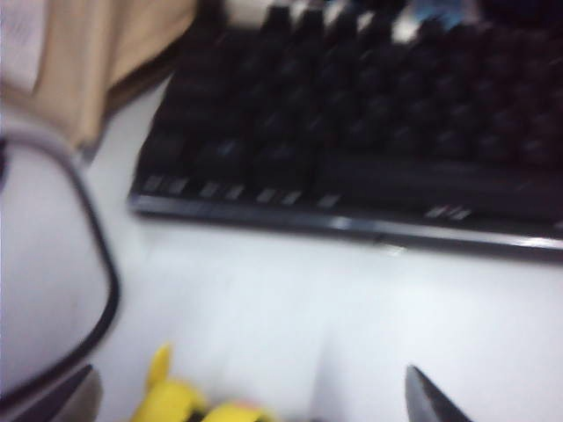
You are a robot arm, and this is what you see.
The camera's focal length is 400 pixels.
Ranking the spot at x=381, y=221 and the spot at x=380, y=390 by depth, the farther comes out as the spot at x=381, y=221.
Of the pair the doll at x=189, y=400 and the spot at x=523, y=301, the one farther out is the spot at x=523, y=301.
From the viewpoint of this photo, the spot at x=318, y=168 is 160 mm away.
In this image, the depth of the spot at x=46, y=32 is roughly 173 mm.
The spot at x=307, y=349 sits 146 mm from the camera.
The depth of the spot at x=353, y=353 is 146 mm.
